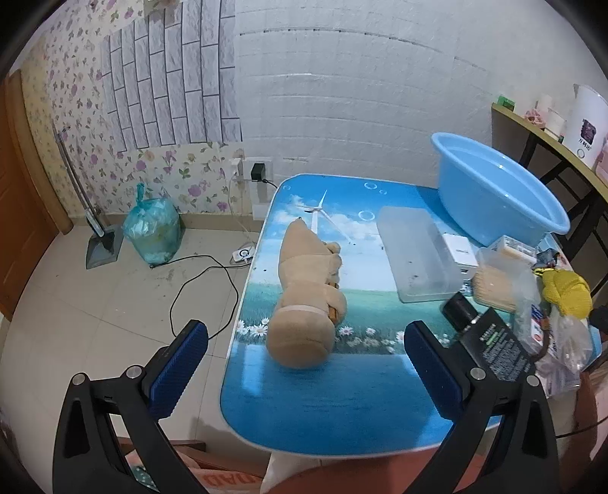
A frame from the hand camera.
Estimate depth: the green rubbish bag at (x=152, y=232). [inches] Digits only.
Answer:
31.9
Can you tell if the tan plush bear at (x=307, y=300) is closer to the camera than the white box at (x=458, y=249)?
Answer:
Yep
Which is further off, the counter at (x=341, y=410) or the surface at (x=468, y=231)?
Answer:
surface at (x=468, y=231)
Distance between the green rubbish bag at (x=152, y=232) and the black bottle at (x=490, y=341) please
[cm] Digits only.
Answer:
104.4
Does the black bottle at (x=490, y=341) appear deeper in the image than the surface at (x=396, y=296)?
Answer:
Nope
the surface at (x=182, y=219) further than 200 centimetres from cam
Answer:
Nope
